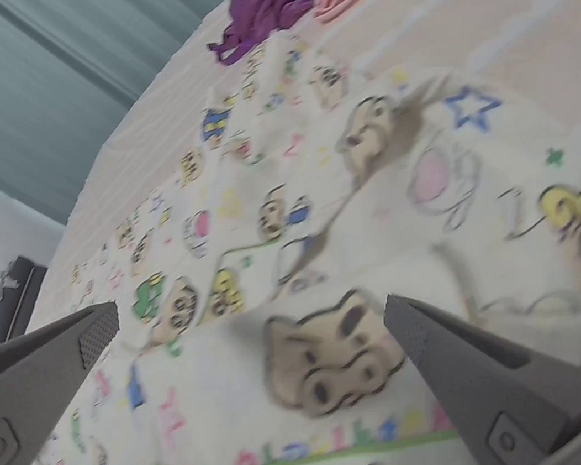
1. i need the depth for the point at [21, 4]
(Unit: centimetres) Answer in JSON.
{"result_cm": 76.5}
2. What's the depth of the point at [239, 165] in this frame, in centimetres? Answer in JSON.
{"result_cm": 20.5}
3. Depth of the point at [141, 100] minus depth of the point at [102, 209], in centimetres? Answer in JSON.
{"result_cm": 44.8}
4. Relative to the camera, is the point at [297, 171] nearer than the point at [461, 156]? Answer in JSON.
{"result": false}
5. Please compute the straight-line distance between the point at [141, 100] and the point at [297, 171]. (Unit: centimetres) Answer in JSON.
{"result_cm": 117.1}
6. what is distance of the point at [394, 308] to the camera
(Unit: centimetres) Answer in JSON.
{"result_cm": 9.9}
